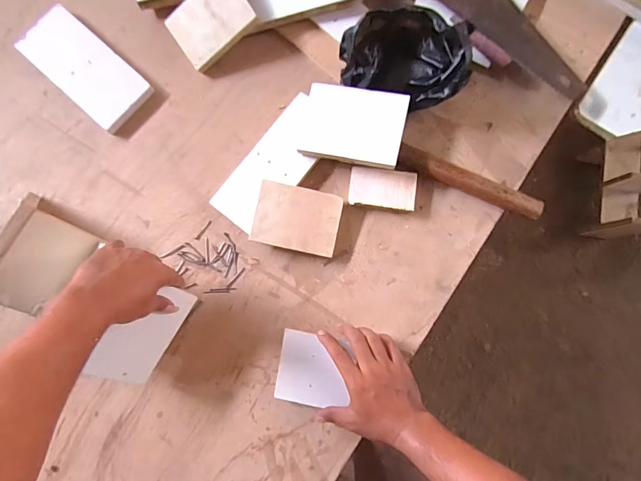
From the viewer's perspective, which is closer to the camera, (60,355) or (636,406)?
(60,355)

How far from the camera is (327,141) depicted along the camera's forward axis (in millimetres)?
575

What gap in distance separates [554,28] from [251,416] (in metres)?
0.761

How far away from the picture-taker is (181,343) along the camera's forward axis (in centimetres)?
55.8

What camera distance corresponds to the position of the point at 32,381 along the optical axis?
0.290 metres

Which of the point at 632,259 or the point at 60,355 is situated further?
the point at 632,259

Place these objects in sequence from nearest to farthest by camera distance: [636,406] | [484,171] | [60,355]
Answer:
[60,355]
[484,171]
[636,406]

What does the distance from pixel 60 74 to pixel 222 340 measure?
0.485 m

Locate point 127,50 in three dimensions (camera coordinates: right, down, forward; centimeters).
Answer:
(-31.4, -30.9, 60.3)

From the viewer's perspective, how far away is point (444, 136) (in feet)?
1.992

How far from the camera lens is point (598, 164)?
3.950ft

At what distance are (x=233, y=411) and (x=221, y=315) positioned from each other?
14.0 centimetres

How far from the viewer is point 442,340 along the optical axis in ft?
4.040

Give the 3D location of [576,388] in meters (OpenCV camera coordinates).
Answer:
(0.798, 0.466, 1.254)

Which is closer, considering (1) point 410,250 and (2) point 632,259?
(1) point 410,250

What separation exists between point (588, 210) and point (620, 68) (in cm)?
77.5

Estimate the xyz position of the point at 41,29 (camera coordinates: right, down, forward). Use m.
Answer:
(-0.442, -0.334, 0.578)

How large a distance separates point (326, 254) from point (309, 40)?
0.343 metres

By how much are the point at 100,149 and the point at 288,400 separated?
484 millimetres

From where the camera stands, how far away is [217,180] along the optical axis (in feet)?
1.943

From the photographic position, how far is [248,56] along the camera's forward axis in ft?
2.000

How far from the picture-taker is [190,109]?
0.603 metres

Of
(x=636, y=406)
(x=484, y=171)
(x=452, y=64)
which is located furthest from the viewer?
(x=636, y=406)
